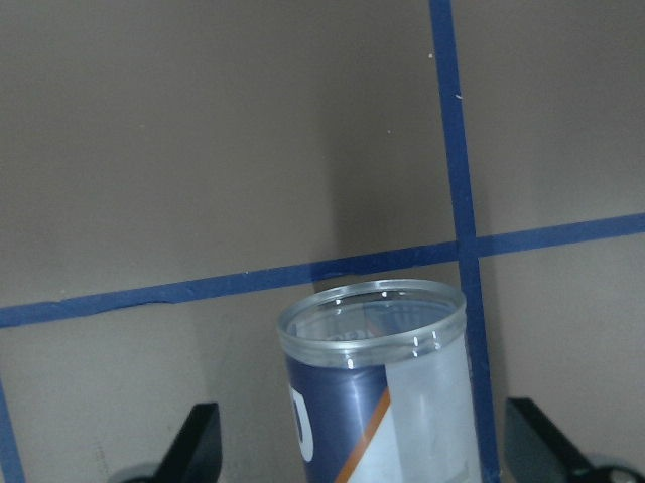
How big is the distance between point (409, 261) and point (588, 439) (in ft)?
0.463

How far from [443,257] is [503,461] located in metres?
0.117

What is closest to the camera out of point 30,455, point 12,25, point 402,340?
point 402,340

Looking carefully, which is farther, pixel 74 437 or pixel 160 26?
pixel 74 437

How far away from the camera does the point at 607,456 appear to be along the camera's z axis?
9.97 inches

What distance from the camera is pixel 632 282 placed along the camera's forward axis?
0.786ft

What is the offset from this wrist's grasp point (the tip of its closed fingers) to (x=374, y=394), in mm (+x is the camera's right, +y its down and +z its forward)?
(6, -4, 7)

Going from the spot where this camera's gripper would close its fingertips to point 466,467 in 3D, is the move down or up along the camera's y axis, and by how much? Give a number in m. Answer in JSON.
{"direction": "down", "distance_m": 0.028}

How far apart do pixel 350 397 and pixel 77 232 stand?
14.8cm

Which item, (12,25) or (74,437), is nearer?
(12,25)

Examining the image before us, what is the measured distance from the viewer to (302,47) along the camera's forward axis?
214 mm

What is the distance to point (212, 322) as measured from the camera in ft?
0.754

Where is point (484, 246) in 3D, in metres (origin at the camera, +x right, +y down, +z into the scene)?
(0.079, 0.001, 0.232)

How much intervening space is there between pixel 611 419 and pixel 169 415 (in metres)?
0.232

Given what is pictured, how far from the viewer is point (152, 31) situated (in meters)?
0.209

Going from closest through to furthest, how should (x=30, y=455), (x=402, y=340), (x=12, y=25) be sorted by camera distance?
(x=402, y=340) < (x=12, y=25) < (x=30, y=455)

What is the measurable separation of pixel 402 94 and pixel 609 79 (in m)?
0.101

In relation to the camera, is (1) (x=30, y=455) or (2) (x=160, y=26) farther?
(1) (x=30, y=455)

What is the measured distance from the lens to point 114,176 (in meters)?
0.217

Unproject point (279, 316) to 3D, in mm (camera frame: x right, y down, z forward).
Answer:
(-22, 36, 229)

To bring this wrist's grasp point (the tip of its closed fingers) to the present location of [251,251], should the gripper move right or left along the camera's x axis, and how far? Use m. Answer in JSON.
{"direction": "left", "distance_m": 0.047}

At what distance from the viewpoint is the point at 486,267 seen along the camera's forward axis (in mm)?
234

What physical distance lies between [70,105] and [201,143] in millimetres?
61

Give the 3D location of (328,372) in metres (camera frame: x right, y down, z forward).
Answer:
(0.002, 0.048, 0.173)

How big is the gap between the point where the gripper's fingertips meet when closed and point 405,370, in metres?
0.022

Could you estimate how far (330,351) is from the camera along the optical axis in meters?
0.173

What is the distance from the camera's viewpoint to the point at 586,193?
0.758 feet
